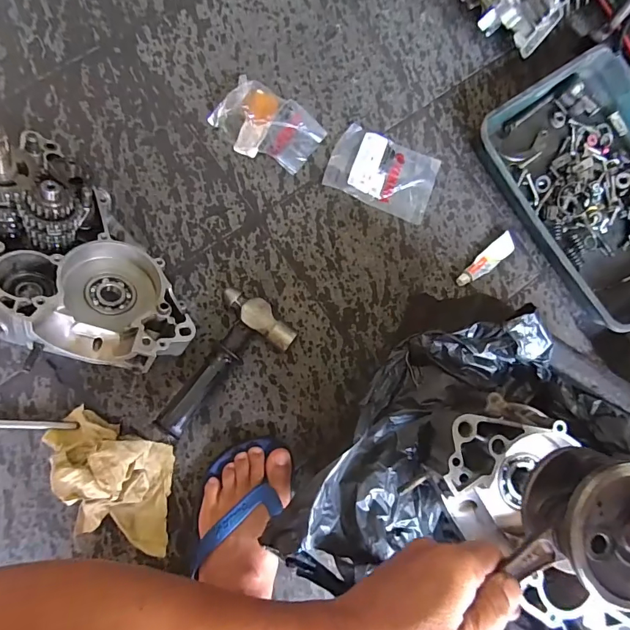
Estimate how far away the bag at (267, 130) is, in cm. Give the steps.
Edge pixels: (226, 95), (308, 159)
True span ≈ 13.9 cm
Span in the image = √((308 - 226)² + (159 - 95)²) = 104 px
Focal length ≈ 410 px
Depth = focal length × true span / span in the image = 410 × 13.9 / 104 = 54.8 cm
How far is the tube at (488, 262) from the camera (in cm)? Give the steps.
Edge pixels: (458, 286), (512, 238)
True span ≈ 10.2 cm
Span in the image = √((512 - 458)² + (286 - 238)²) = 72 px
Depth = focal length × true span / span in the image = 410 × 10.2 / 72 = 58.1 cm
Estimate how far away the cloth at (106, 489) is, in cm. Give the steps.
Edge pixels: (76, 407), (163, 557)
True span ≈ 19.6 cm
Span in the image = √((163 - 76)² + (557 - 407)²) = 173 px
Depth = focal length × true span / span in the image = 410 × 19.6 / 173 = 46.5 cm
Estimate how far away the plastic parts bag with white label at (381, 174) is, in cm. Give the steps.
Edge pixels: (332, 151), (431, 195)
True span ≈ 15.2 cm
Span in the image = √((431 - 332)² + (195 - 151)²) = 108 px
Depth = focal length × true span / span in the image = 410 × 15.2 / 108 = 57.7 cm
